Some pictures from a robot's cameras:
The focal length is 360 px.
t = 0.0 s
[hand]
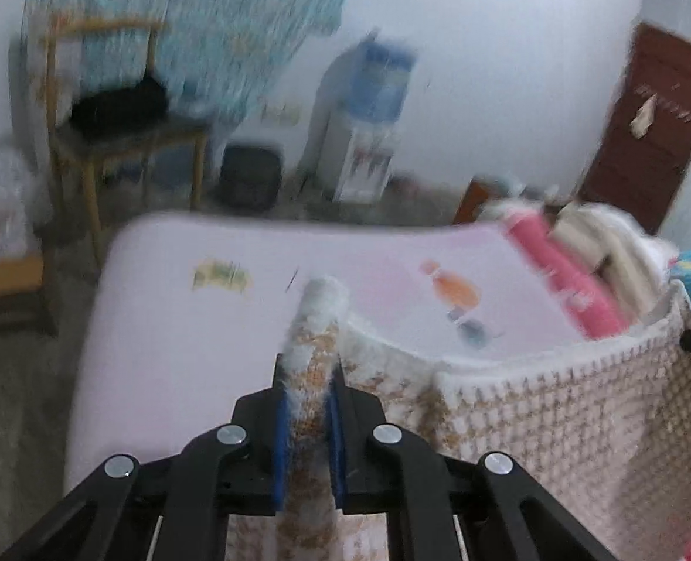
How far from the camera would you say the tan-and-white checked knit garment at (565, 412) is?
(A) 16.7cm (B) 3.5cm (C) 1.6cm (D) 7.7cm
(A) 16.7cm
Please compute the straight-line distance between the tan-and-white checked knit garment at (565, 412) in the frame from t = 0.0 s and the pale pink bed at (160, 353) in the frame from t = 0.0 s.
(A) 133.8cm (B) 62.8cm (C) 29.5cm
(C) 29.5cm
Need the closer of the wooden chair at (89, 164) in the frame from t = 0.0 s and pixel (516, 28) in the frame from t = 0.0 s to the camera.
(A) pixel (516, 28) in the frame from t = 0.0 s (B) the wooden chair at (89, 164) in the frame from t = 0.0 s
(B) the wooden chair at (89, 164) in the frame from t = 0.0 s
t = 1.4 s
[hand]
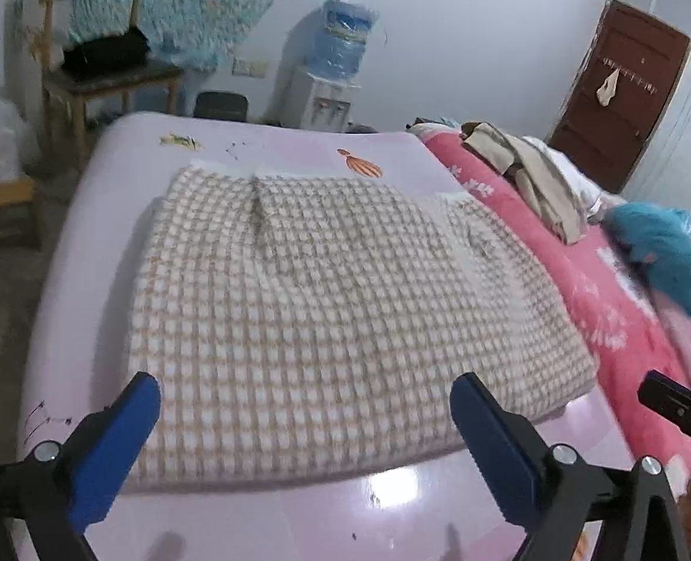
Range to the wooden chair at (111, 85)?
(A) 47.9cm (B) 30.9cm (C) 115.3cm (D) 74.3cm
(D) 74.3cm
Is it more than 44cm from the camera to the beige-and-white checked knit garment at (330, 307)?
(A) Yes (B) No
(B) No
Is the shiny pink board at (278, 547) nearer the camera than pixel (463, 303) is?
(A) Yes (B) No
(A) Yes
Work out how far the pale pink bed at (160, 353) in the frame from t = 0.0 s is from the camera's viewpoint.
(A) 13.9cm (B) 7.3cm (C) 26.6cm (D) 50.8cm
(C) 26.6cm
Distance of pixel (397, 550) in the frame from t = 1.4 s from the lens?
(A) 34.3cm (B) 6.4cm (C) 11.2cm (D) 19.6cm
(D) 19.6cm
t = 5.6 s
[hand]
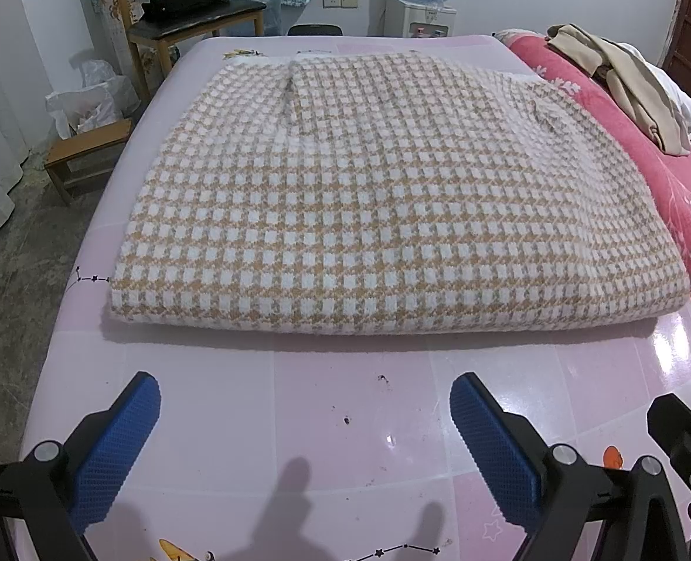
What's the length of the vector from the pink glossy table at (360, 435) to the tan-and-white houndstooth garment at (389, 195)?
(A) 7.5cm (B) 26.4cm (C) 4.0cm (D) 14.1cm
(D) 14.1cm
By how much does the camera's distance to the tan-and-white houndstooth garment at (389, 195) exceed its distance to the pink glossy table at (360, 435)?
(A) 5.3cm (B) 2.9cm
(B) 2.9cm
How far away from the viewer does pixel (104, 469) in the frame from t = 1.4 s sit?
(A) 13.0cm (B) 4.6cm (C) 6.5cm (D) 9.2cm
(C) 6.5cm
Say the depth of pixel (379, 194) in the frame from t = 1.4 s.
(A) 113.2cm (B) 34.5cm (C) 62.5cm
(B) 34.5cm
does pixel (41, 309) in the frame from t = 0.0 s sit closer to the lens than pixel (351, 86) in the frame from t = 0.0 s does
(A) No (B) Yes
(B) Yes
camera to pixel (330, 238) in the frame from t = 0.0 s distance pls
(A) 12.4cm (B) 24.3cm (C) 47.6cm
(C) 47.6cm
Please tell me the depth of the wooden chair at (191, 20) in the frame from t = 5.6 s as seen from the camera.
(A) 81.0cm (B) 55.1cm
(A) 81.0cm
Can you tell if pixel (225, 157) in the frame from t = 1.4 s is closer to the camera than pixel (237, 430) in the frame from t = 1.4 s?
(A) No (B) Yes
(A) No
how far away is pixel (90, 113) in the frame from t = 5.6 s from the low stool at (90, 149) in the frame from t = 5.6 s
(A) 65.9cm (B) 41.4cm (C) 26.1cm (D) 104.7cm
(B) 41.4cm
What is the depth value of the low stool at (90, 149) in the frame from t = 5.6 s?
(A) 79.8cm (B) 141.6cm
(A) 79.8cm
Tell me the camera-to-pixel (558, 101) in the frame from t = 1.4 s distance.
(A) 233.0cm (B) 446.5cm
(A) 233.0cm
